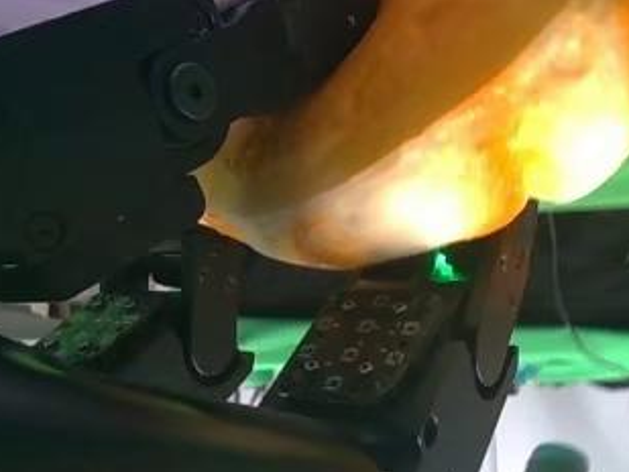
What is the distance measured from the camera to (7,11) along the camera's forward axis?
0.193m

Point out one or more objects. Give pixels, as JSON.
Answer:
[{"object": "bread", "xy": [509, 33]}]

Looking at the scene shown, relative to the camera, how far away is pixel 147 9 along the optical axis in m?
0.108

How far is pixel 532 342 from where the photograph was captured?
2.578ft

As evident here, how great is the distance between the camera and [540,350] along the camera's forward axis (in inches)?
30.96

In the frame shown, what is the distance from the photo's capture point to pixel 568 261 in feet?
2.584

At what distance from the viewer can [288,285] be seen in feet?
2.799

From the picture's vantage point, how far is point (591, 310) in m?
0.773

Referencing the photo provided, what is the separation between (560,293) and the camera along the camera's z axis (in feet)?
2.570
